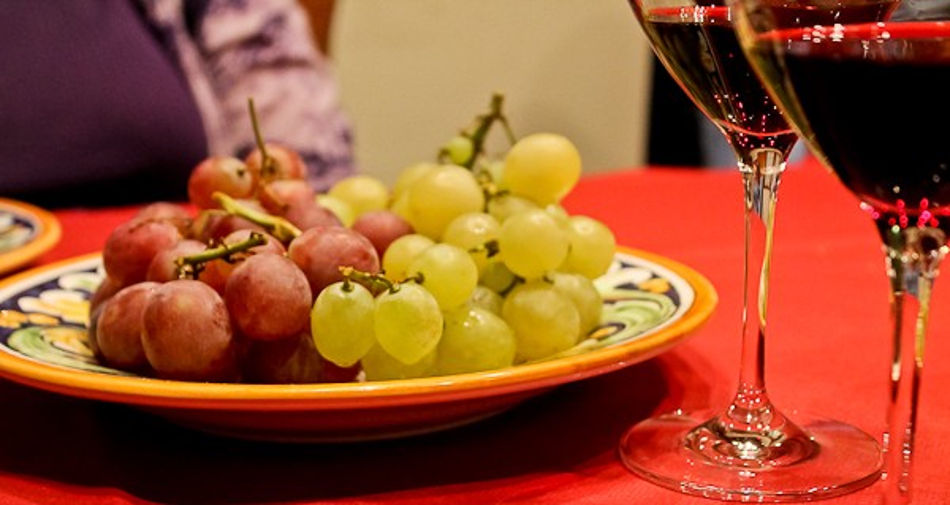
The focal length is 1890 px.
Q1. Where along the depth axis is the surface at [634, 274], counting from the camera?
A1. About 627 mm

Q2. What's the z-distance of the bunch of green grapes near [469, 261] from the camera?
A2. About 532 mm

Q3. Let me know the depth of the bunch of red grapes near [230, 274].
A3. About 531 mm

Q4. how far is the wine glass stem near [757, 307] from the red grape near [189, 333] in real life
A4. About 156 mm

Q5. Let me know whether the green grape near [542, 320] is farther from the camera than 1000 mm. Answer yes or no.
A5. No

